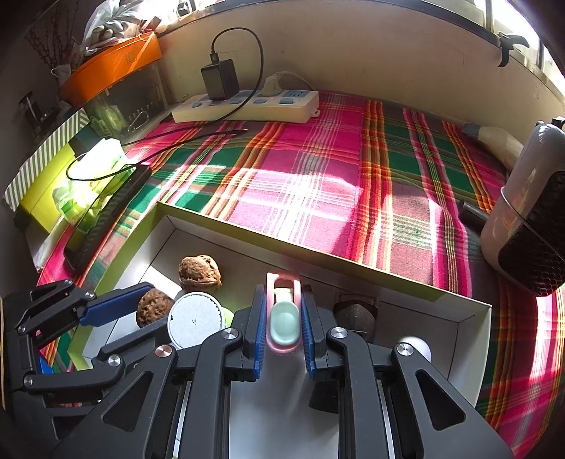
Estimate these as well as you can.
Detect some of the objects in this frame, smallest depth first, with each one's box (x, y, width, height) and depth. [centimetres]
- white ball: [398, 336, 34, 27]; 8.7 cm
- shallow cardboard box: [73, 203, 418, 255]; 10.1 cm
- brown walnut: [178, 255, 44, 38]; 12.1 cm
- white power strip: [172, 90, 147, 34]; 24.5 cm
- black object: [201, 59, 38, 42]; 26.4 cm

